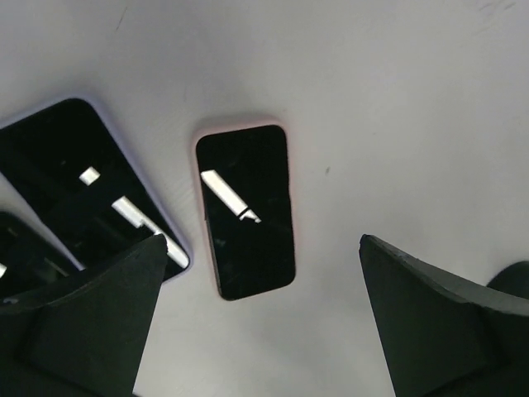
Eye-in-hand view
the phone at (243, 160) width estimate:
71mm
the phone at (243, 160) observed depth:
244mm
